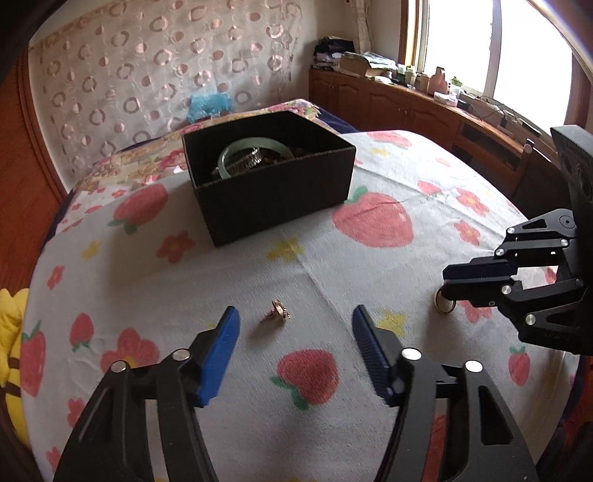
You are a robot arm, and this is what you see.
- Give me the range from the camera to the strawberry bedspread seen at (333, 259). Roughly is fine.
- approx. 6 inches
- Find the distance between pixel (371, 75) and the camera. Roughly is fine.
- approx. 48 inches
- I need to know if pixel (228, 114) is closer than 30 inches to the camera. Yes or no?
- no
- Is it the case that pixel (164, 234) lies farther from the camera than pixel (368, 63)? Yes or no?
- no
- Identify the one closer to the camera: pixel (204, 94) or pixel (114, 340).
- pixel (114, 340)
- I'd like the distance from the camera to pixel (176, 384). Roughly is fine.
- approx. 2 inches
